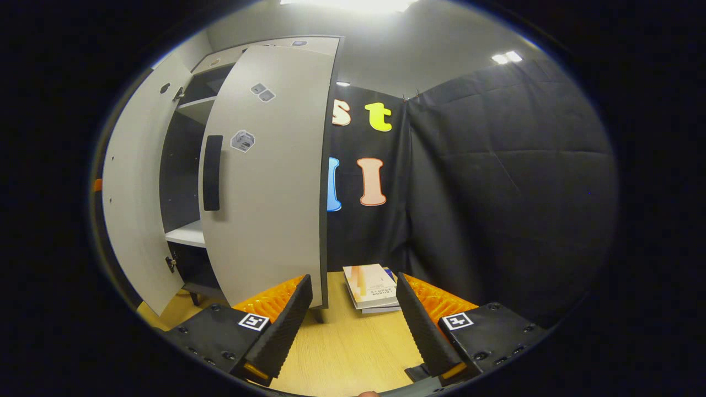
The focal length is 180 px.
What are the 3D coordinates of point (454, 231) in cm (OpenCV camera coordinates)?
(52.4, 17.3, 78.0)

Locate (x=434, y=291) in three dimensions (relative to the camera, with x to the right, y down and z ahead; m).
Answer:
(0.062, 0.077, 0.106)

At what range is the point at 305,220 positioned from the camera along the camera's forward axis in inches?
14.63

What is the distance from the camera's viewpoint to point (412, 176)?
1085mm

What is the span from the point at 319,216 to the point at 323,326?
0.44m

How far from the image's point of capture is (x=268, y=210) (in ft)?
1.12

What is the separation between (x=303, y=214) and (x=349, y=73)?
1.39m

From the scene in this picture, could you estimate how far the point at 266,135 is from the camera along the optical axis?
31.5cm

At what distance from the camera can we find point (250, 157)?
12.25 inches

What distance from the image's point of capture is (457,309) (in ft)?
0.25

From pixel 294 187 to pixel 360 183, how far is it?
0.66m

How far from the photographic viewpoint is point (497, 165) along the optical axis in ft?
1.82

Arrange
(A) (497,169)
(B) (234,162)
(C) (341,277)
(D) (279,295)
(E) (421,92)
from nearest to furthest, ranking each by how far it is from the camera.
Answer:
(D) (279,295)
(B) (234,162)
(A) (497,169)
(C) (341,277)
(E) (421,92)

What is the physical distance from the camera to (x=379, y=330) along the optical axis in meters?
0.43

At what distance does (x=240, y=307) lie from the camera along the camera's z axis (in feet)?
0.25

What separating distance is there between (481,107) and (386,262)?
1201 millimetres

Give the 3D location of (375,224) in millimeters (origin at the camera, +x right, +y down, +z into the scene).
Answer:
(138, 150, 1035)

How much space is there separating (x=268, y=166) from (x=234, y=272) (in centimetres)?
30.1

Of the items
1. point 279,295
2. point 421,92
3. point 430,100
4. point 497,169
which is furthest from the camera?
point 421,92

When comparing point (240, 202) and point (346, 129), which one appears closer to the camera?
point (240, 202)

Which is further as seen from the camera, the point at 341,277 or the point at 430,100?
the point at 430,100

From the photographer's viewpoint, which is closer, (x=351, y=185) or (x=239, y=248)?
(x=239, y=248)

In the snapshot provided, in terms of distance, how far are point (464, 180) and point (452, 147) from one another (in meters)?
0.22
